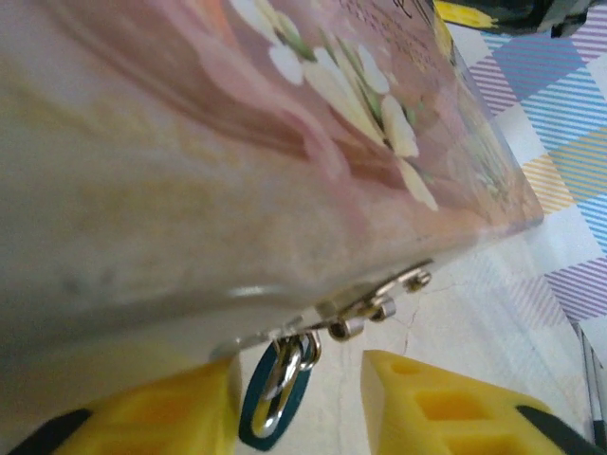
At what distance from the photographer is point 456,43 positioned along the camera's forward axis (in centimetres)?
59.1

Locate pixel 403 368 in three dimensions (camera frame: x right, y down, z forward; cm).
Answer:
(2.3, 3.0, 7.9)

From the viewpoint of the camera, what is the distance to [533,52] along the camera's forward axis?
1.778 ft

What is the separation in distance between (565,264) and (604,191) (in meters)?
0.122

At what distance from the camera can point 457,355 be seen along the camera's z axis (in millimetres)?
234

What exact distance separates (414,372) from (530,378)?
314 mm

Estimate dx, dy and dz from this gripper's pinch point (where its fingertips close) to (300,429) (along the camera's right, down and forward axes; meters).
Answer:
(0.000, 0.033, 0.033)

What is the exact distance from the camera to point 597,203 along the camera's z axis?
540 mm

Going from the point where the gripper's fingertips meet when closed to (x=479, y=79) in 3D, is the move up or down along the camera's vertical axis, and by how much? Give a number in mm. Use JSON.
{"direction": "up", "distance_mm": 273}

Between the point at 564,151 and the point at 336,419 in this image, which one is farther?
the point at 564,151

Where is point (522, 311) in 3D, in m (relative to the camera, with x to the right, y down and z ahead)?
(0.231, 0.085, 0.381)

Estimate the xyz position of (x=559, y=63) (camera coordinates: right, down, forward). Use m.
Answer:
(0.375, -0.237, 0.529)

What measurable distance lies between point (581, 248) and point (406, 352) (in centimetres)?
53.0

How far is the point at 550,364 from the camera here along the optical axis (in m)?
0.379

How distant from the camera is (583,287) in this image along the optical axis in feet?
1.877

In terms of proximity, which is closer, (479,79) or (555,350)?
(555,350)

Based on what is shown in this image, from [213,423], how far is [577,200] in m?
0.656

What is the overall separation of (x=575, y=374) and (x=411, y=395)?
500 millimetres

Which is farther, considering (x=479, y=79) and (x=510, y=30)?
(x=479, y=79)

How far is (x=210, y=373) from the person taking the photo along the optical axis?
76 millimetres

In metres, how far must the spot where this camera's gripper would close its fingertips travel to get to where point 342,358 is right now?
0.068

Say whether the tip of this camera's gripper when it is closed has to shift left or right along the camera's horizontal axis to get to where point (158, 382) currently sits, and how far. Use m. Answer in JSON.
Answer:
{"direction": "left", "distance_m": 0.028}

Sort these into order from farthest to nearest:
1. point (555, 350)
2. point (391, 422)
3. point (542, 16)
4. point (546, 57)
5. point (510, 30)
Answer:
point (546, 57), point (555, 350), point (510, 30), point (542, 16), point (391, 422)

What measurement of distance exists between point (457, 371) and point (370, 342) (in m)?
0.089

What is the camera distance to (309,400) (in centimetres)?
13.4

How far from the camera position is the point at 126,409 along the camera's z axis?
65 mm

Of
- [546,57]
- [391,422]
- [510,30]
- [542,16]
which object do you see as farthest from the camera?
[546,57]
